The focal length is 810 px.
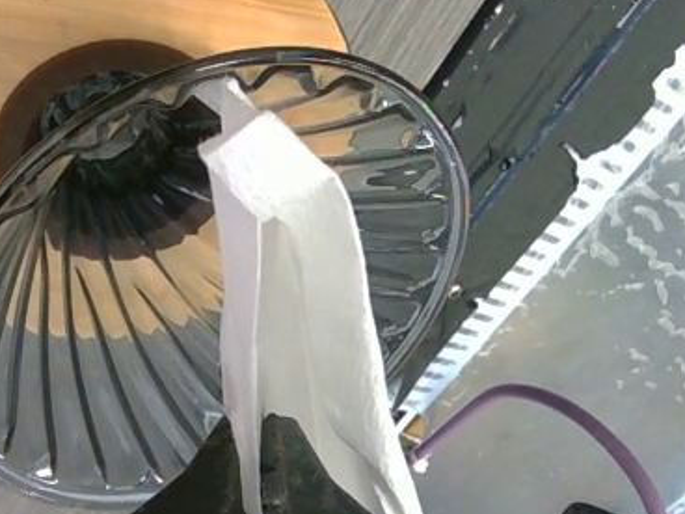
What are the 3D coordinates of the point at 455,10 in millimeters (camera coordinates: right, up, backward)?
(41, 92, -316)

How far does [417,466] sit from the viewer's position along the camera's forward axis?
0.497 m

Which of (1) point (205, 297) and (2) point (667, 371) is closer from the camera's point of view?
(1) point (205, 297)

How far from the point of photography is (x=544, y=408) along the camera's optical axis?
0.517m

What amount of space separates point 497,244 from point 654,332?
0.163 meters

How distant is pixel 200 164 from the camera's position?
0.204 m

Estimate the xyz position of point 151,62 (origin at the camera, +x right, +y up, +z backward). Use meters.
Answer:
(-0.043, 0.043, -0.181)

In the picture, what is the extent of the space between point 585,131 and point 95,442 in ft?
0.915

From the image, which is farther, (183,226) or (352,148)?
(183,226)

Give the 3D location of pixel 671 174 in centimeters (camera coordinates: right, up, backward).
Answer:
(16.1, 4.0, -41.7)

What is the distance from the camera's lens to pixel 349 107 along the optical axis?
0.476 feet

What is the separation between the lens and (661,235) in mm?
445

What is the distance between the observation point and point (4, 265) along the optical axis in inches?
5.20

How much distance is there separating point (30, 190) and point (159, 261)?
0.088m

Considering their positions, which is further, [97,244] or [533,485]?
[533,485]

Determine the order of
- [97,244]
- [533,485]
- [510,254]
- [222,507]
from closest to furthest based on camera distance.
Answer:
[222,507]
[97,244]
[510,254]
[533,485]

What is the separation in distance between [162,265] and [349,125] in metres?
0.079

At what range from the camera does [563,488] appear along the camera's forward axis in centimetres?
60.0

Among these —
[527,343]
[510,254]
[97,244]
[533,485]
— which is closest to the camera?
[97,244]

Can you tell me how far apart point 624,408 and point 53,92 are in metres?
0.475

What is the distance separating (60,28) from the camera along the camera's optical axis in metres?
0.169

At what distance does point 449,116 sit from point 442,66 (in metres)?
0.022

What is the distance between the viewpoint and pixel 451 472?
20.78 inches
